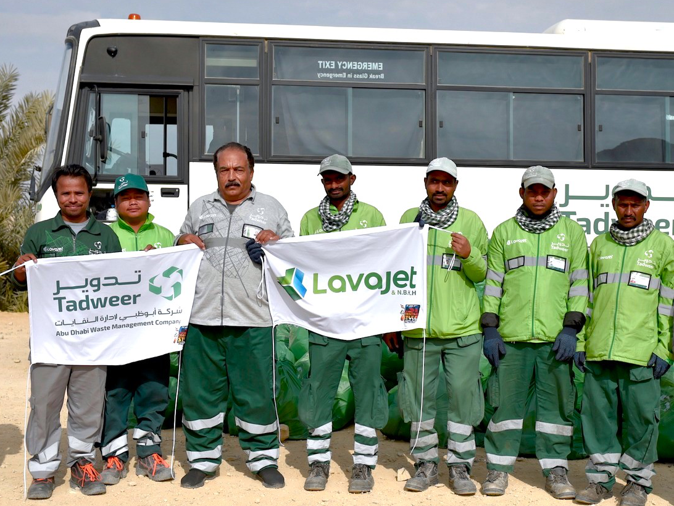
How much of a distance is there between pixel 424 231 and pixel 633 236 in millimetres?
1361

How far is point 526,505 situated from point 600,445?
0.62 meters

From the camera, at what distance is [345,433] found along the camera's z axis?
770 cm

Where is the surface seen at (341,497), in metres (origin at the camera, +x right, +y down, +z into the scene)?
(0.03, 1.59, 5.73)

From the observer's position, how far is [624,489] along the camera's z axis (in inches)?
232

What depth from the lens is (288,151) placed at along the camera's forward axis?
9.92 m

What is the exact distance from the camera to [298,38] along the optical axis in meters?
10.00

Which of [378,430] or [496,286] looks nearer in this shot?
[496,286]

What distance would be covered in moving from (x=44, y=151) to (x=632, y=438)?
7.20 m

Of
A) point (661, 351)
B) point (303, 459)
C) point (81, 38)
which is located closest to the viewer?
point (661, 351)

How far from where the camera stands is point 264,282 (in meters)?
6.00

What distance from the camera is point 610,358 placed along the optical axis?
5.42 m

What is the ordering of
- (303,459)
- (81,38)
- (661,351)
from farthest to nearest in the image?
1. (81,38)
2. (303,459)
3. (661,351)

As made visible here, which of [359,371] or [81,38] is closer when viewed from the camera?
[359,371]

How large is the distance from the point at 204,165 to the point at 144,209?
306 cm

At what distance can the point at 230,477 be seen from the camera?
6161 mm

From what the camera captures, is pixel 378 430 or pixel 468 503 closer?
pixel 468 503

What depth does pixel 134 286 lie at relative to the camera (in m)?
6.14

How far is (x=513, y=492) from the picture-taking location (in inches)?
229

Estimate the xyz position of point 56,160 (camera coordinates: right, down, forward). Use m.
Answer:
(-2.92, -0.96, 9.57)

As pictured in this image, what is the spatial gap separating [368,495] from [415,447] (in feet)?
1.45

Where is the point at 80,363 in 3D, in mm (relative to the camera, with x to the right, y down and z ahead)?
(-1685, 732, 5985)

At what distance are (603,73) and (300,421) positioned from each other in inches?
224
